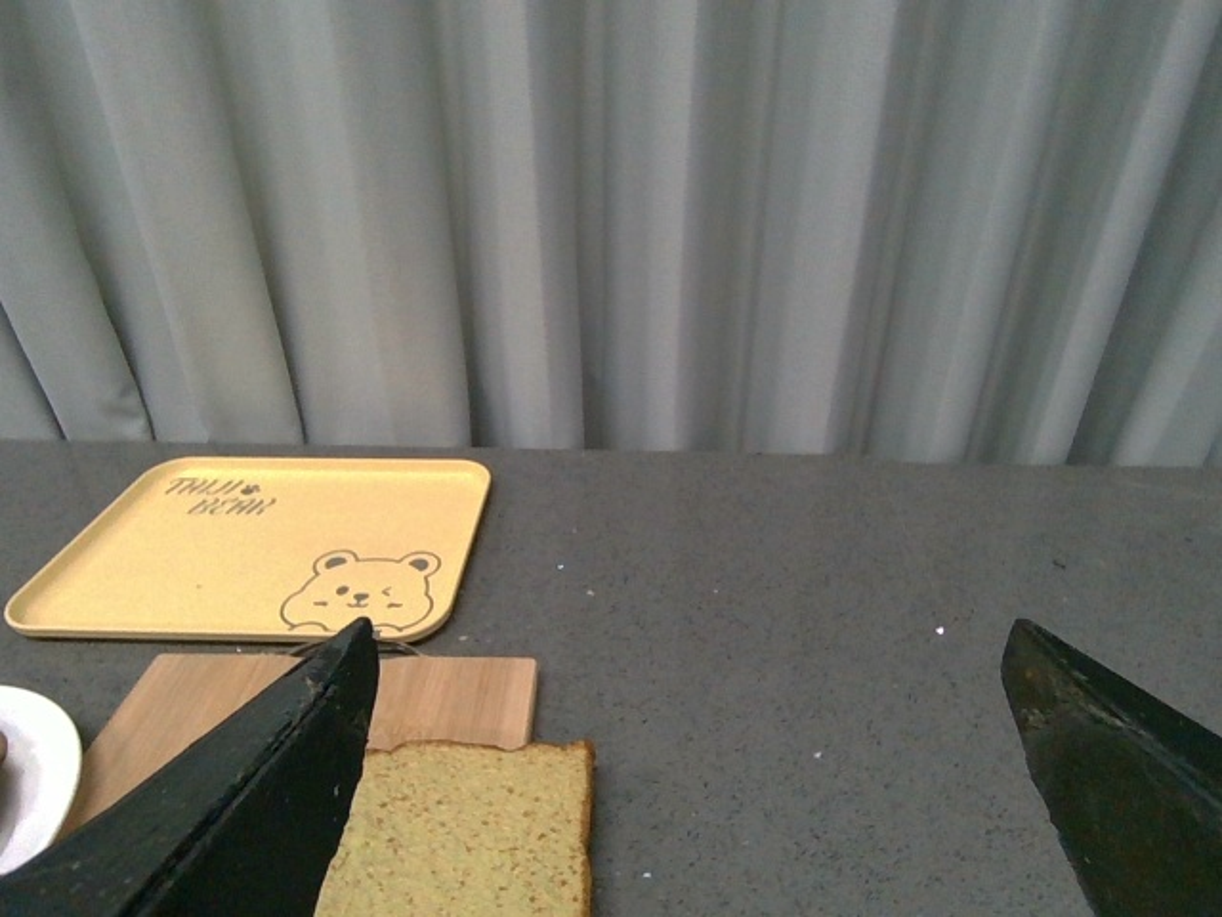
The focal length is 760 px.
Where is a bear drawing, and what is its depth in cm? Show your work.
Position in the image: (384, 591)
Edge pixels: (298, 591), (428, 591)
Apparent span = 428 - 298 = 130 px
Physical span ≈ 9.4 cm
Distance from the camera = focal length × physical span / apparent span = 760 × 9.4 / 130 = 55.0 cm
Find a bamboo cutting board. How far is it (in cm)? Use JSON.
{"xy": [478, 702], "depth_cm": 43.9}
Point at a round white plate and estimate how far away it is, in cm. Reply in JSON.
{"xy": [41, 772], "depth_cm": 38.9}
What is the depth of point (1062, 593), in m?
0.55
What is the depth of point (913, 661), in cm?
48.6
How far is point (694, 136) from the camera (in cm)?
59.9
